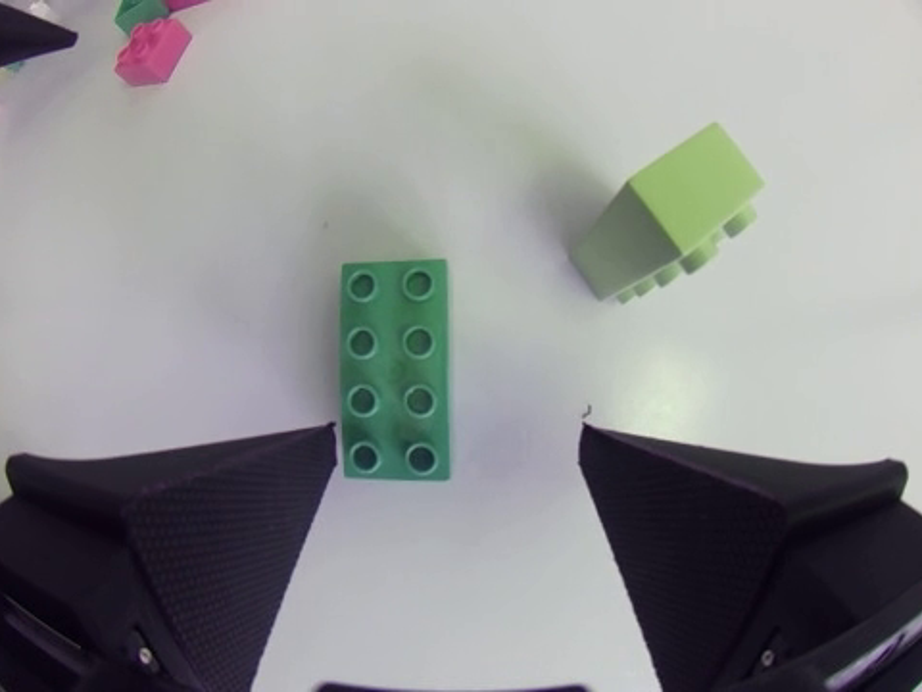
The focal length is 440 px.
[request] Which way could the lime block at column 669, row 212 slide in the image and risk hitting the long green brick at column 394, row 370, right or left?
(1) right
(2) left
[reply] 2
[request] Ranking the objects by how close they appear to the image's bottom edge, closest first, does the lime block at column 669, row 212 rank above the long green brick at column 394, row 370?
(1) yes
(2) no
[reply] 2
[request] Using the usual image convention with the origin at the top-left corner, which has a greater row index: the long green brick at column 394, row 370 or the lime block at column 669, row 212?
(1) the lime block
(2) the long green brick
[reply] 2
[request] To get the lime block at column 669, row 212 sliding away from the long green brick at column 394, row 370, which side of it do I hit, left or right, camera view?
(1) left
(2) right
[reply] 1
